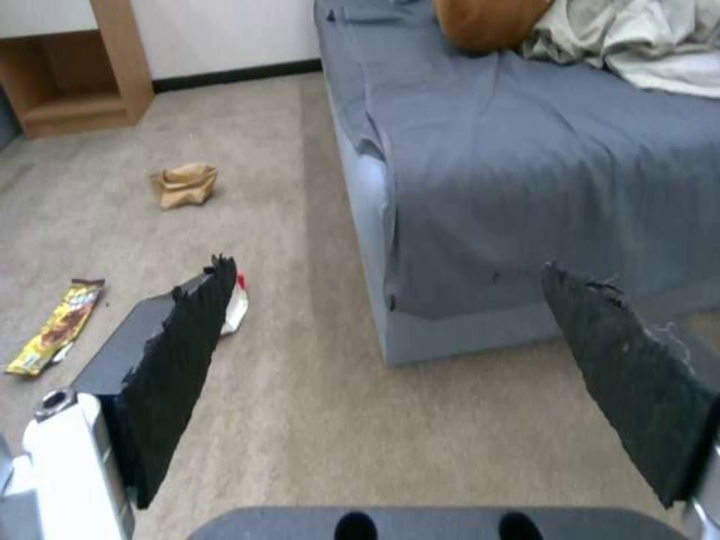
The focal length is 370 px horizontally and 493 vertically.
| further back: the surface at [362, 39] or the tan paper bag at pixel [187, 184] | the tan paper bag at pixel [187, 184] |
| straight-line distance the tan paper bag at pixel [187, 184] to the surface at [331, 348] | 0.65 meters |
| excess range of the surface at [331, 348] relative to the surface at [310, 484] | 0.16 meters |
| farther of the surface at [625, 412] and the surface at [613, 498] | the surface at [613, 498] |
